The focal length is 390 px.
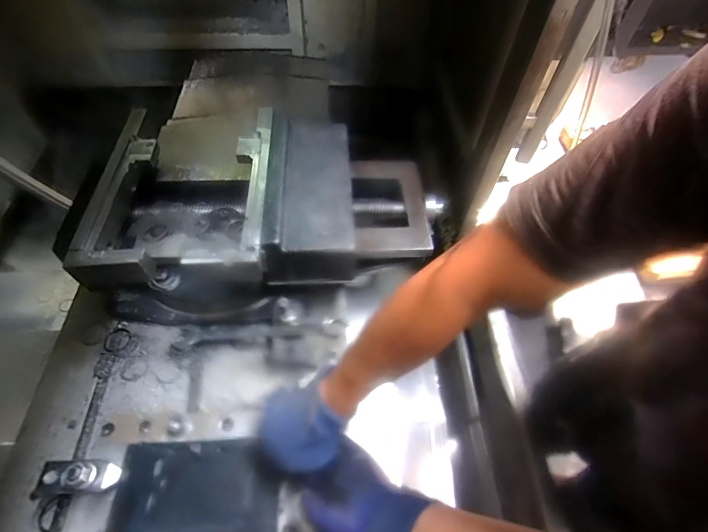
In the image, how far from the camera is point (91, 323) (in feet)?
2.218

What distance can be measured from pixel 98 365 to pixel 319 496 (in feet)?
1.470

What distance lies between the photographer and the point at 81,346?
2.137 feet

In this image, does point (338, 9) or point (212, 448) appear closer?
point (212, 448)

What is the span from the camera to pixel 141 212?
684 millimetres

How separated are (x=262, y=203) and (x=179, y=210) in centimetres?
19.1

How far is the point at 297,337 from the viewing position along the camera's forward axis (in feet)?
2.056

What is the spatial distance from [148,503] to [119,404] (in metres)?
0.179

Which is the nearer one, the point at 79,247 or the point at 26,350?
the point at 79,247

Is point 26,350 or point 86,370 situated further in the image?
point 26,350

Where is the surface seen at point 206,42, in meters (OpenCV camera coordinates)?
(-0.550, -0.835, 1.444)

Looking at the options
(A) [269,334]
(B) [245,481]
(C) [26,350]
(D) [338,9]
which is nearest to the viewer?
(B) [245,481]

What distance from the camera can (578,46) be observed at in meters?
0.620

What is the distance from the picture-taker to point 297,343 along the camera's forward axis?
62.3cm

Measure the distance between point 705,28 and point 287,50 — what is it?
1245 mm

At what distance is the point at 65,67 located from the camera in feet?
4.653

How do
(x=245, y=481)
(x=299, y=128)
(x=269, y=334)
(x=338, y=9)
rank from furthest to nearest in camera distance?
(x=338, y=9)
(x=299, y=128)
(x=269, y=334)
(x=245, y=481)

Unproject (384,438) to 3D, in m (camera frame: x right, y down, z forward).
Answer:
(0.089, 0.498, 1.116)

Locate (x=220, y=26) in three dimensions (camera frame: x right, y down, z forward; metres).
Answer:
(-0.482, -0.861, 1.394)

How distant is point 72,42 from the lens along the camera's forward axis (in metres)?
1.372

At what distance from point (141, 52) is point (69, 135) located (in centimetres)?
45.9

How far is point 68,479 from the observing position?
0.472 m

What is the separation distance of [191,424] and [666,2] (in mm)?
1283
